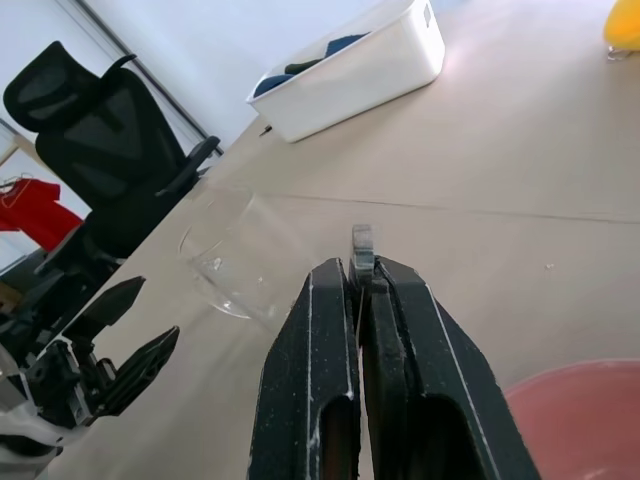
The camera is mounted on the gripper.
Q1. i need the depth for the surface at (105,412)
A1. 0.269 m

Q2. In this image, is the surface at (306,350) over 0.03 m away from the camera? Return a boolean.
A2. True

Q3. The surface at (337,264) is how far from the camera?
A3. 0.087 m

Q4. Checking: how far is the surface at (223,159) from my camera right now?
A4. 0.755 m

